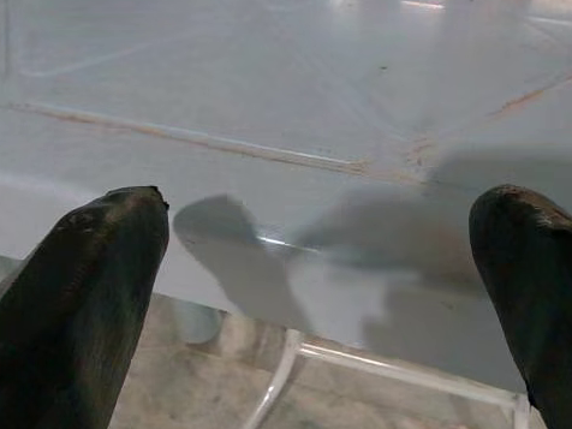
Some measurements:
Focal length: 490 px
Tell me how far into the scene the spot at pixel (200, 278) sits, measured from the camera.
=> About 139 mm
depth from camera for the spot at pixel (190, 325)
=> About 919 mm
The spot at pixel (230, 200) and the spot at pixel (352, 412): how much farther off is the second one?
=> About 735 mm
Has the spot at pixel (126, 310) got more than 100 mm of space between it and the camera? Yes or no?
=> No
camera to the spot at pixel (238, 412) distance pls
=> About 874 mm
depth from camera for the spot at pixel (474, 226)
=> About 103 mm
